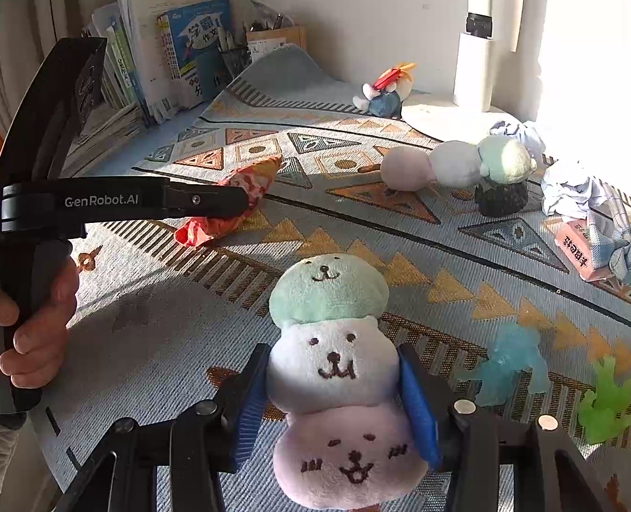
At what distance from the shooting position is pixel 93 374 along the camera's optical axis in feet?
0.430

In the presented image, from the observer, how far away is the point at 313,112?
1.137ft

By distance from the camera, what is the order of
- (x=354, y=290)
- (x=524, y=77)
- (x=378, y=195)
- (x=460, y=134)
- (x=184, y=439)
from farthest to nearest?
(x=524, y=77), (x=460, y=134), (x=378, y=195), (x=354, y=290), (x=184, y=439)

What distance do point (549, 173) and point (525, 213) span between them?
40 millimetres

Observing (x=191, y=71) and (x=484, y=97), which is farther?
(x=191, y=71)

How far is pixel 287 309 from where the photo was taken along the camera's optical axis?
12.1 centimetres

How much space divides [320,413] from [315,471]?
0.021 meters

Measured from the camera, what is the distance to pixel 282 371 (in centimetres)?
9.9

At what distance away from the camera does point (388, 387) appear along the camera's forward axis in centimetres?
9.4

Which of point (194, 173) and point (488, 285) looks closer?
point (488, 285)

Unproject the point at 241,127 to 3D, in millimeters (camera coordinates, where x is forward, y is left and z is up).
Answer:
(341, 95, 165)

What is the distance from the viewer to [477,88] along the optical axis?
27.0 cm

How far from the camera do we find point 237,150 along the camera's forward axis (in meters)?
0.291

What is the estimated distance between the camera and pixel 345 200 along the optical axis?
0.683 ft

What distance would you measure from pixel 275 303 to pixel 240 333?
33mm

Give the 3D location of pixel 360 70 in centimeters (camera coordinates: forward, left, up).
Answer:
(40.6, -6.8, 30.9)

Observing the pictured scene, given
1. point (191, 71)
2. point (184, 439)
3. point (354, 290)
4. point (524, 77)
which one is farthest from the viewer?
point (191, 71)

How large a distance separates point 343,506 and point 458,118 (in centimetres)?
34.7

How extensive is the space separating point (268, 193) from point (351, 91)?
0.937 ft

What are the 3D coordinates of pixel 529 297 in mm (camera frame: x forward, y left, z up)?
(135, -124, -22)

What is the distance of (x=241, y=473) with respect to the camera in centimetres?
9.5

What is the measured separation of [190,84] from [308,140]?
0.341 metres
